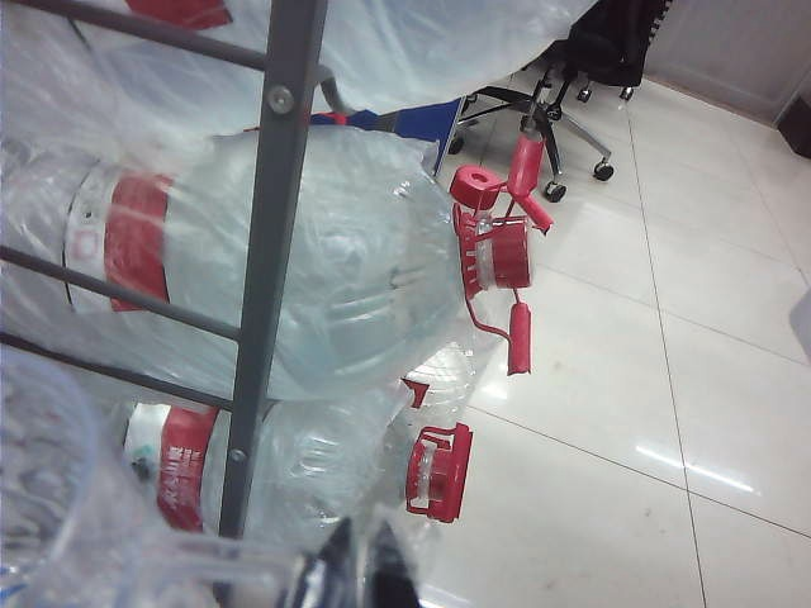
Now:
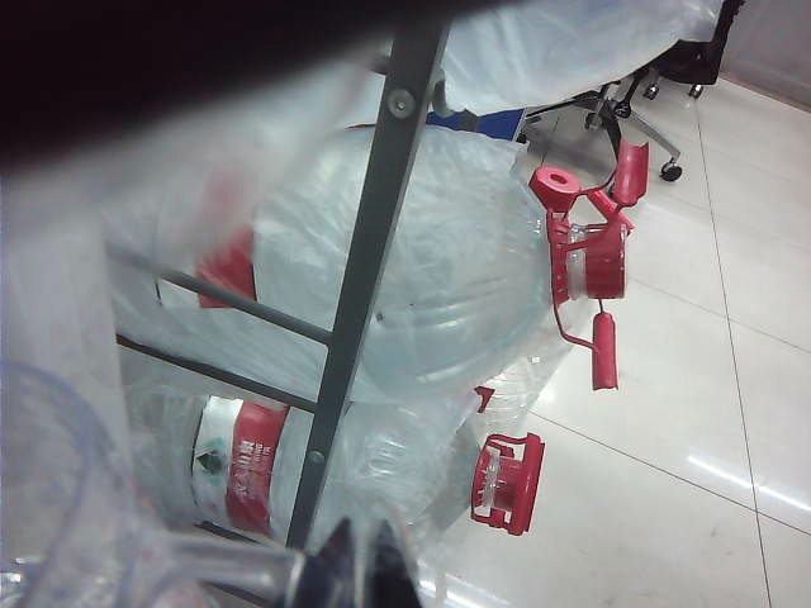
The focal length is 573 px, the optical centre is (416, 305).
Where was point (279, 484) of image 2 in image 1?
[209, 488]
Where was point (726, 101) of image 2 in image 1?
[656, 103]
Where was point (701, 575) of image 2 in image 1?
[636, 554]
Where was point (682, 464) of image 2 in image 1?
[615, 448]
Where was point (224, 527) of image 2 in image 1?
hidden
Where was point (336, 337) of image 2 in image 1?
[244, 333]
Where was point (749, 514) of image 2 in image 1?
[680, 494]
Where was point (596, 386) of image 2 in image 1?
[510, 372]
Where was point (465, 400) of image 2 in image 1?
[397, 395]
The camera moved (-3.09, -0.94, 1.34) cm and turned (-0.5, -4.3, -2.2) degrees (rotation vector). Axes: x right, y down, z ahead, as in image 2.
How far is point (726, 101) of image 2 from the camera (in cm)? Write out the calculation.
In image 1: (656, 103)
Lens distortion: small
With the camera's turn undone = (656, 103) rotated by (0.5, 4.3, 2.2) degrees = (717, 101)
Parallax in x = 717 - 726 = -9 px, too small to triangulate
Estimated depth ≈ 231.5 cm
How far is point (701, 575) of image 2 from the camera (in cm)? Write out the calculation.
In image 1: (636, 554)
Lens distortion: small
With the camera's turn undone = (636, 554) rotated by (0.5, 4.3, 2.2) degrees = (676, 565)
Parallax in x = 676 - 701 = -25 px
Pixels from centre = 676 - 416 = 260 px
Depth = (focal length · move right - pixels from centre · move ahead) / parallax = (573 · (-3.09) - 260 · 1.34) / (-25) = (-1770.57 - 348.4) / (-25) = -2118.97 / (-25) = 84.8 cm
